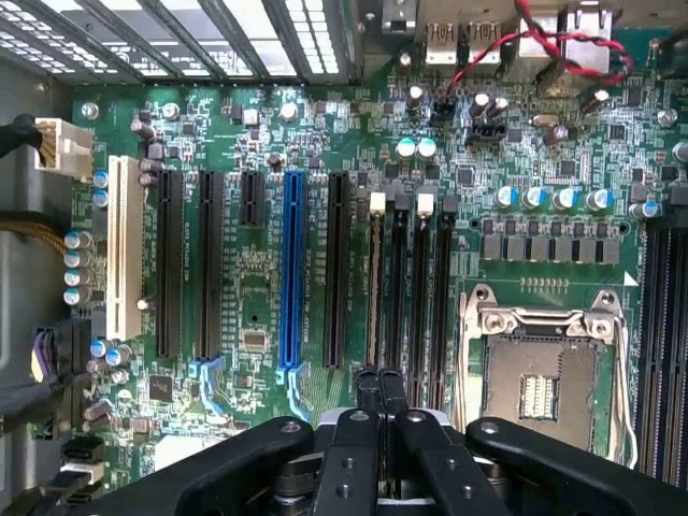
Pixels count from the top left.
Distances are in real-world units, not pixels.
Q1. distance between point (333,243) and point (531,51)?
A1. about 112 mm

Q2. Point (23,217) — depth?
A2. about 184 mm

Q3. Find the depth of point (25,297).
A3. about 193 mm

